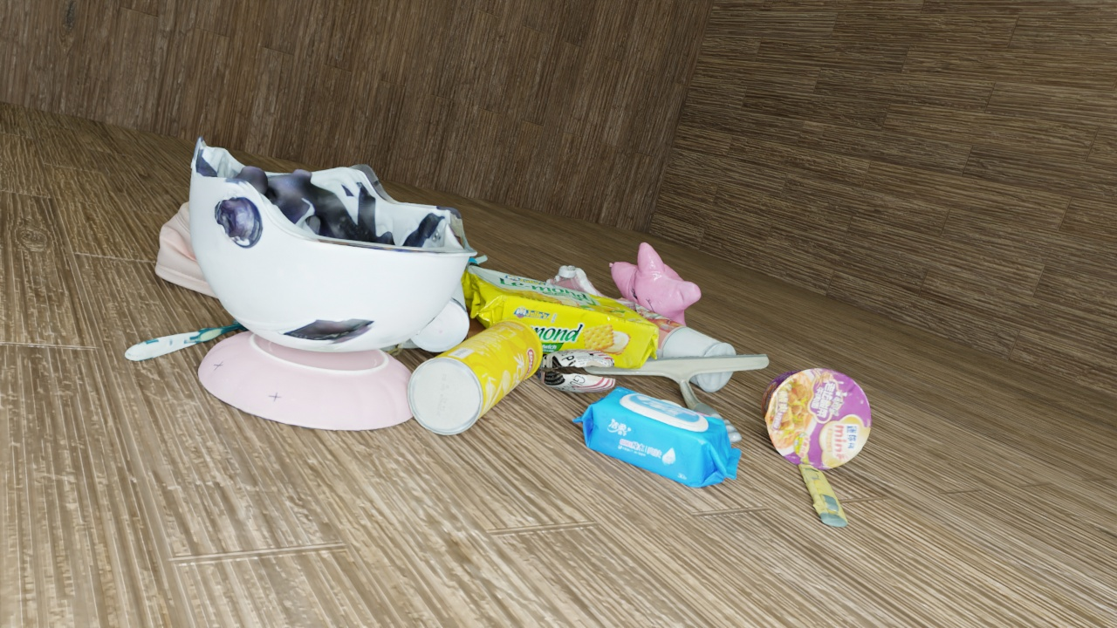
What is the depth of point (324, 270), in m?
0.625
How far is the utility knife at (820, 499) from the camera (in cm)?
78.0
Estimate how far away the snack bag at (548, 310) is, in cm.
99.1
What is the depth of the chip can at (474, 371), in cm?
78.4
